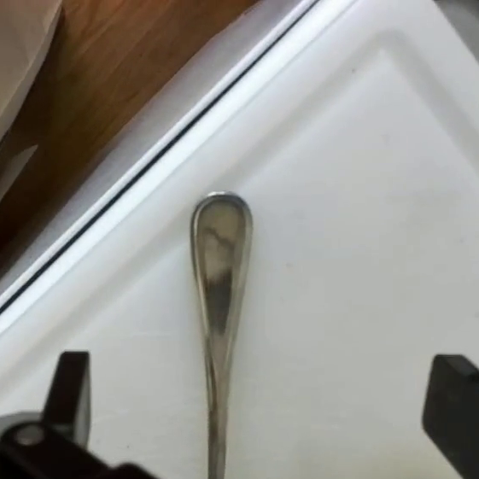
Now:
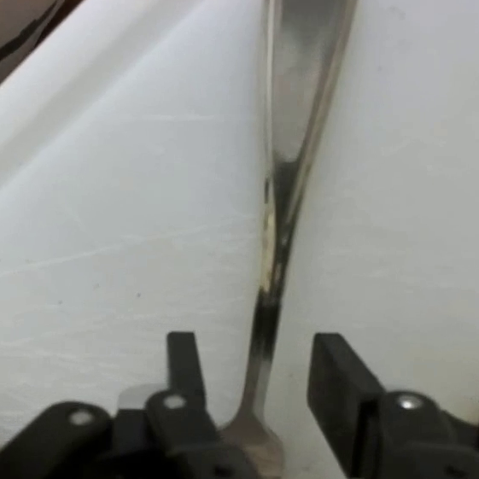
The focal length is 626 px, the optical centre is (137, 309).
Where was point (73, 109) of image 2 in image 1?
[74, 330]
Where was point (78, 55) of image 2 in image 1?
[76, 296]
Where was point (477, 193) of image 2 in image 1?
[351, 372]
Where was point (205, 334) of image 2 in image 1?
[175, 468]
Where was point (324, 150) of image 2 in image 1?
[249, 350]
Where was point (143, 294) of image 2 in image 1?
[130, 445]
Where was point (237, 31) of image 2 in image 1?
[185, 280]
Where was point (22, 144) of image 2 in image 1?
[39, 353]
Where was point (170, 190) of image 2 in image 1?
[145, 379]
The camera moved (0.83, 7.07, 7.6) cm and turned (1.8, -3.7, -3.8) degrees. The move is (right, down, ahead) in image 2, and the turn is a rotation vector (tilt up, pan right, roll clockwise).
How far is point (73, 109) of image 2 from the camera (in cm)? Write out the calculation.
Same point in image 1: (74, 330)
Lens distortion: small
With the camera's turn undone = (74, 330) rotated by (-1.8, 3.7, 3.8) degrees = (113, 347)
Shift in y = 347 - 109 = 238 px
Pixels from centre = 347 - 309 = 38 px
Depth = (focal length × move down - pixels from centre × move ahead) / shift = (626 × 7.07 - 38 × 7.6) / 238 = (4425.82 - 288.8) / 238 = 4137.02 / 238 = 17.4 cm
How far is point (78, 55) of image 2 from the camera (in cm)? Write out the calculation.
Same point in image 1: (76, 296)
Lens distortion: small
With the camera's turn undone = (76, 296) rotated by (-1.8, 3.7, 3.8) degrees = (117, 313)
Shift in y = 313 - 55 = 258 px
Pixels from centre = 313 - 309 = 4 px
Depth = (focal length × move down - pixels from centre × move ahead) / shift = (626 × 7.07 - 4 × 7.6) / 258 = (4425.82 - 30.4) / 258 = 4395.42 / 258 = 17.0 cm
